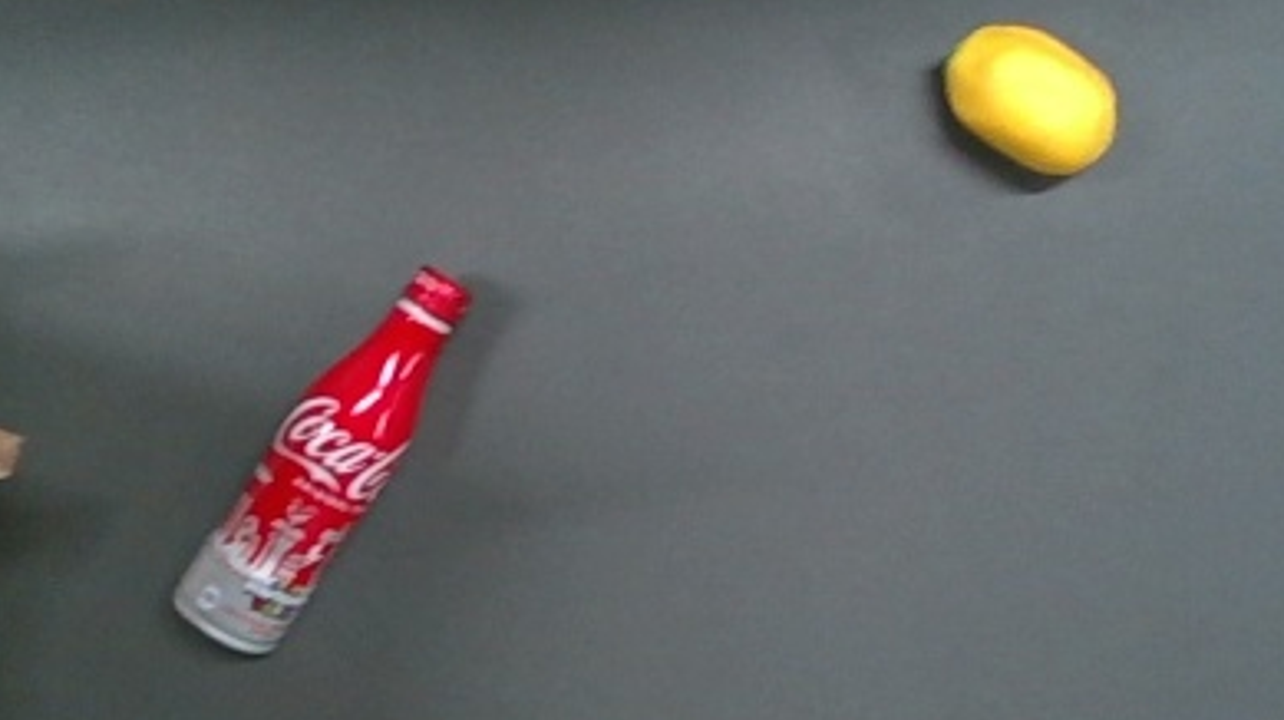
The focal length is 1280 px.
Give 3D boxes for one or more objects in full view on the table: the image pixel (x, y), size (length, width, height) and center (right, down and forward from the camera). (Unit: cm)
- yellow lemon: [1018, 90], [7.8, 5.3, 4.8], [17.4, -11.7, 57.8] cm

